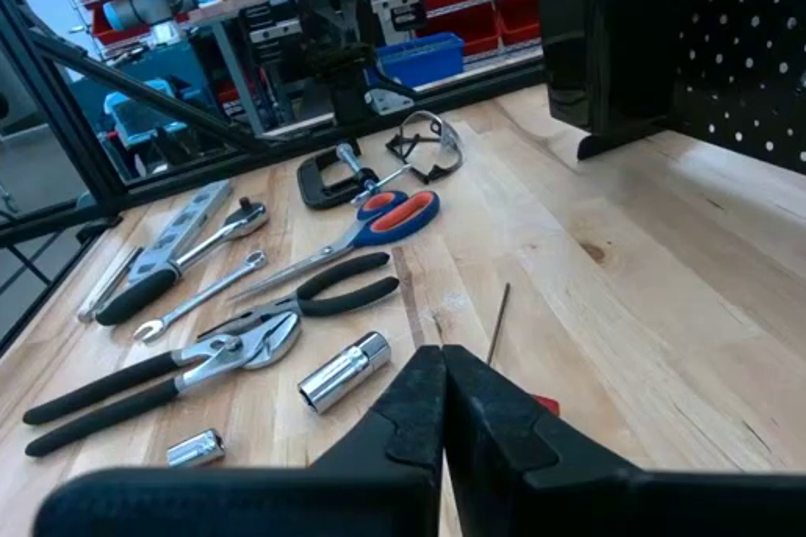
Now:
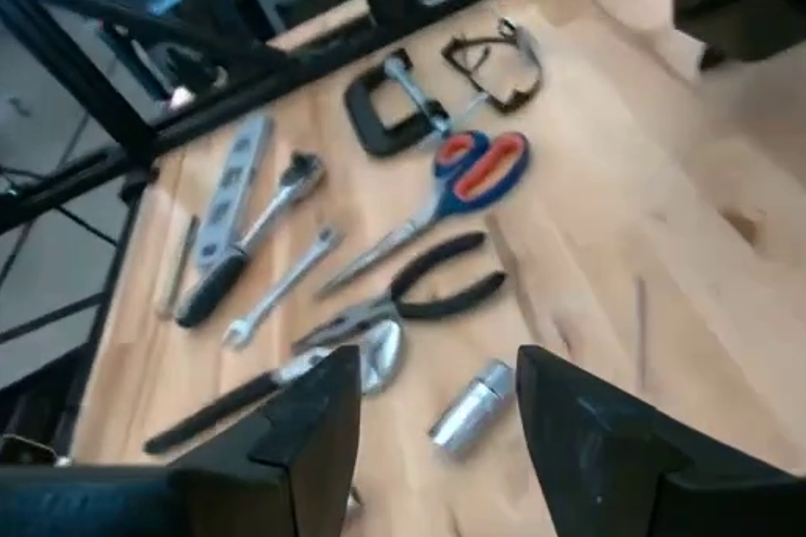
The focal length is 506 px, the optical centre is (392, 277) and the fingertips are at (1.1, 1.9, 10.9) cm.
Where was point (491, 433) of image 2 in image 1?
[355, 394]
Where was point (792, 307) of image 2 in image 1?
[621, 301]
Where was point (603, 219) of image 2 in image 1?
[488, 249]
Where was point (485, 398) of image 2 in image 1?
[355, 359]
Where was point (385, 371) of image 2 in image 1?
[275, 349]
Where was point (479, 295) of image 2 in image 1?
[374, 296]
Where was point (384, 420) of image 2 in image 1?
[265, 389]
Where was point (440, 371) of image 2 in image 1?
[327, 351]
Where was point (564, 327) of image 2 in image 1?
[439, 318]
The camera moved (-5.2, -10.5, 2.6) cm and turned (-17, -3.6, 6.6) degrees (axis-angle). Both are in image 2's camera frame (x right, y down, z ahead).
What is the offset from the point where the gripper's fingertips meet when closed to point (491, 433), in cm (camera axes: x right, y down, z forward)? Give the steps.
Same point in image 1: (355, 394)
Lens distortion: small
Without the rotation = (355, 394) rotated by (17, 3.6, -6.6) degrees = (392, 244)
Disparity in y = 244 − 433 = -189 px
Pixels from centre = 244 − 277 = -33 px
Depth = (focal length × move down − pixels from centre × move ahead) / disparity = (506 × (-10.5) − (-33) × 2.6) / (-189) = (-5313 − (-85.8)) / (-189) = -5227.2 / (-189) = 27.7 cm
Right of the camera = (x − centre x) × depth / focal length = (491 − 392) × 27.7 / 506 = 5.4 cm
Down from the camera = (y − centre y) × depth / focal length = (433 − 277) × 27.7 / 506 = 8.5 cm
From the fingertips = (right, down, depth) − fingertips = (5.4, 8.5, 27.7) − (1.1, 1.9, 10.9) = (4.3, 6.6, 16.8) cm
Would the fingertips close on that exact spot? no
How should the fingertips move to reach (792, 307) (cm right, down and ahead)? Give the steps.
Same point in image 1: (621, 301)
Lens distortion: small
Without the rotation = (621, 301) rotated by (17, 3.6, -6.6) degrees = (663, 116)
Disparity in y = 116 − 307 = -191 px
Pixels from centre = 116 − 277 = -161 px
Depth = (focal length × move down − pixels from centre × move ahead) / disparity = (506 × (-10.5) − (-161) × 2.6) / (-191) = (-5313 − (-418.6)) / (-191) = -4894.4 / (-191) = 25.6 cm
Right of the camera ≈ 20.5 cm
Down from the camera ≈ 1.5 cm
From the fingertips = (right, down, depth) − fingertips = (20.5, 1.5, 25.6) − (1.1, 1.9, 10.9) = (19.4, -0.4, 14.7) cm
Would the fingertips close on that exact spot? no
